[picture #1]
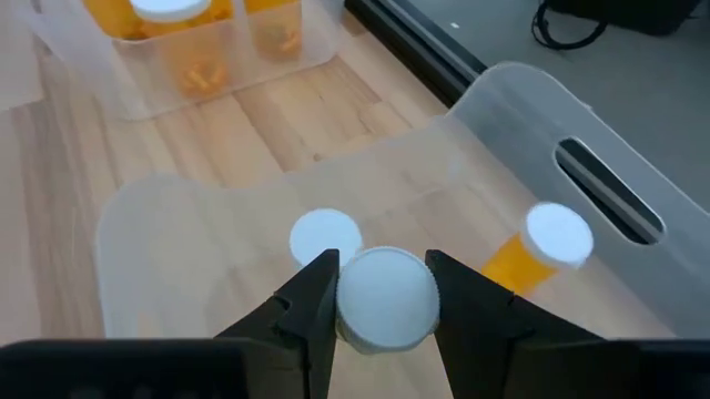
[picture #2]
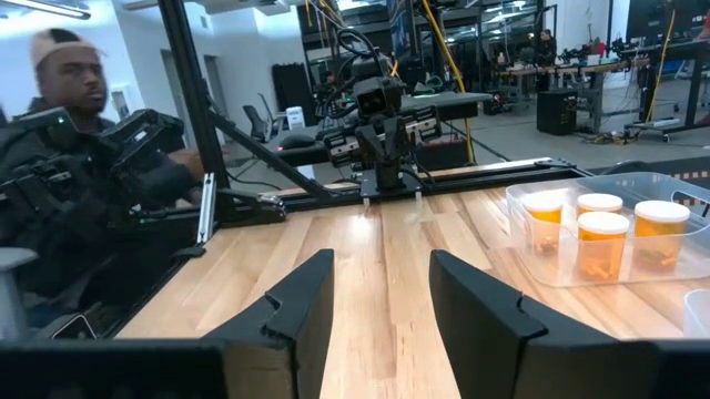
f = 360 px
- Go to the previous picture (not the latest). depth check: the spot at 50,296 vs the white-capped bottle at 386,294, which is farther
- the spot at 50,296
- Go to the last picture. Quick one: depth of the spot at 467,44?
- ~185.8 inches
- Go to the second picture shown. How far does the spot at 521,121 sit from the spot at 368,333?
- ~215.4 inches
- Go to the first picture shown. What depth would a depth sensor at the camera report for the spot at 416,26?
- ~11.4 inches
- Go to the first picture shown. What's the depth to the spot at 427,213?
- ~8.6 inches
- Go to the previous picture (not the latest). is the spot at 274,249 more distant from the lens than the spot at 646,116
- no
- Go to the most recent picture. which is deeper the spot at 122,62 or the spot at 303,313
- the spot at 122,62
